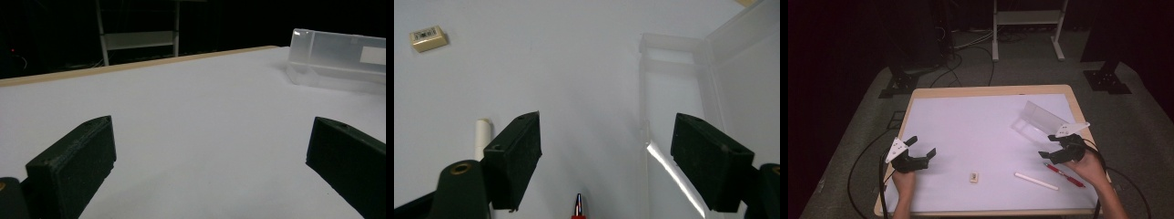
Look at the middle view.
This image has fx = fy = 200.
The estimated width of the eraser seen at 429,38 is 26 millimeters.
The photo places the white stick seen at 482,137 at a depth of 178 millimeters.
